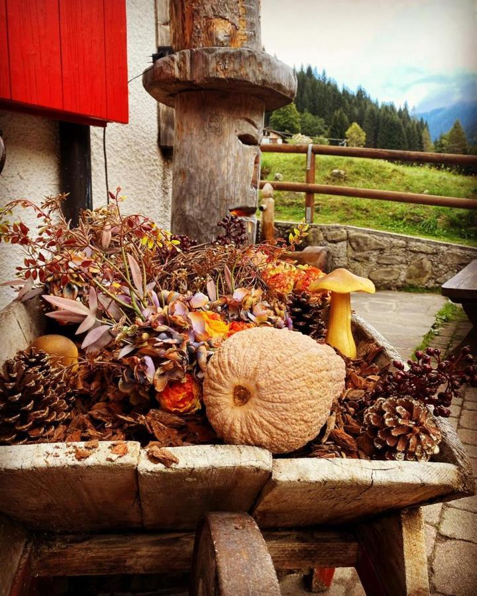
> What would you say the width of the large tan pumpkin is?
Around 7.6 in
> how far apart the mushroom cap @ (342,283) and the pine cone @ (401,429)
Around 13.2 in
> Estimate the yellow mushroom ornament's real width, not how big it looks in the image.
Around 4.7 in
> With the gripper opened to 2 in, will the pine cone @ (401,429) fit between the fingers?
Nope
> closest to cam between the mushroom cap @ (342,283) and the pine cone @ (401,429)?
The pine cone
